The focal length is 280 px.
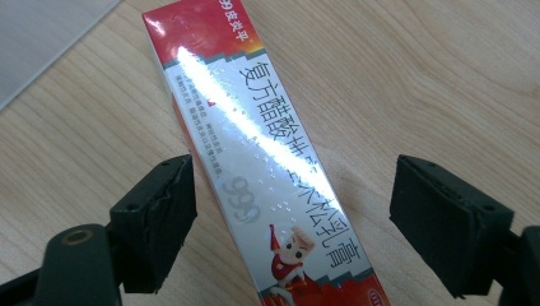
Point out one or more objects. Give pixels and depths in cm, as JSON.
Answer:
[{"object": "red-and-white carton", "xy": [268, 166], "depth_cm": 10.0}]

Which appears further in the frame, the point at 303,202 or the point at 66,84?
the point at 66,84

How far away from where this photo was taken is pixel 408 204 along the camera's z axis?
86 millimetres

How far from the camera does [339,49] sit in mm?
138

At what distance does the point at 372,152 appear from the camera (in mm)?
130

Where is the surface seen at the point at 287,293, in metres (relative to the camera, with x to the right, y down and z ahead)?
(0.006, 0.047, 0.092)

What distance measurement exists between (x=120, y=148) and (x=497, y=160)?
0.178 meters

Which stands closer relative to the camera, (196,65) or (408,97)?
(196,65)

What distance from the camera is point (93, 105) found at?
125 millimetres

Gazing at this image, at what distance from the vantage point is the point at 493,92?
0.459 ft

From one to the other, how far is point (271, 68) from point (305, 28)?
0.048 metres

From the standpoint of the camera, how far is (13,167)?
0.118 metres

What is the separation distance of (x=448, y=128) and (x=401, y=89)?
0.097ft

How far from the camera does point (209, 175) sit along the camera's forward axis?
9.9 centimetres

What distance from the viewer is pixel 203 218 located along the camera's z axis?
0.391 ft

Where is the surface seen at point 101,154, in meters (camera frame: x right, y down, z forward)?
(-0.074, 0.001, 0.121)

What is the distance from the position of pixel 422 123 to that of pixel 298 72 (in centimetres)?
6.5
